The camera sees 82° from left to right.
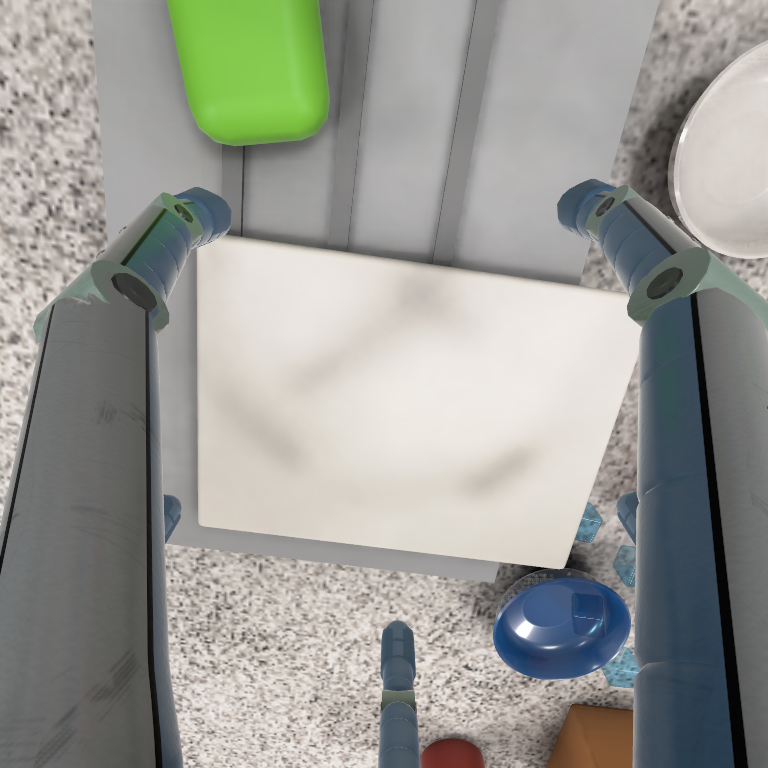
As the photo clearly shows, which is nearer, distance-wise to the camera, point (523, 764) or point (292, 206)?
point (292, 206)

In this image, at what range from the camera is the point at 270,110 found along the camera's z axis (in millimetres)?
181

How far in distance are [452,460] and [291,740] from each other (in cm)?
35.0

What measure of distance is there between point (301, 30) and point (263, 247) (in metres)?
0.090

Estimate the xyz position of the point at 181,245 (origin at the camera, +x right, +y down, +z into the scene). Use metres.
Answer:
(-0.045, -0.031, 0.098)

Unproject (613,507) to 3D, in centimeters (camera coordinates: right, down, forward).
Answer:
(16.8, 9.0, 32.4)

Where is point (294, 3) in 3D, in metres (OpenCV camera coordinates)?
(-0.034, -0.145, 0.170)

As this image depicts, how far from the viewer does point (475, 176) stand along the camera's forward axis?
22.1 cm

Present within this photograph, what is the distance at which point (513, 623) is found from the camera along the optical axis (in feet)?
1.149

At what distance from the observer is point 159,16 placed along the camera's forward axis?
200 millimetres

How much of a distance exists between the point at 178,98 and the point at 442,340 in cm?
17.3

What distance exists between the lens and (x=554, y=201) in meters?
0.224

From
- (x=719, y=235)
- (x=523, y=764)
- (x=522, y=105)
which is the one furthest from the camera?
(x=523, y=764)

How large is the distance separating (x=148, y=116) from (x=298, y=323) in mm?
120

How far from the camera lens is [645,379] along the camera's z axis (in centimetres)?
6.1

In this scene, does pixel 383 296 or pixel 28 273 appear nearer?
pixel 383 296

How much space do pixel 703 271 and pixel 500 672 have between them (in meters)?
0.419

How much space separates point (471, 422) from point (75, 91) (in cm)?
28.1

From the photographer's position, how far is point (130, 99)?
0.211m

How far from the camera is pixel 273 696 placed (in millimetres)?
395

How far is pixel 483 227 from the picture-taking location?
22.9 cm

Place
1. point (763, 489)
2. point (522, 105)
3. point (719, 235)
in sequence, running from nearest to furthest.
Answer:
point (763, 489)
point (522, 105)
point (719, 235)

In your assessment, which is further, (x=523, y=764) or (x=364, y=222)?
(x=523, y=764)
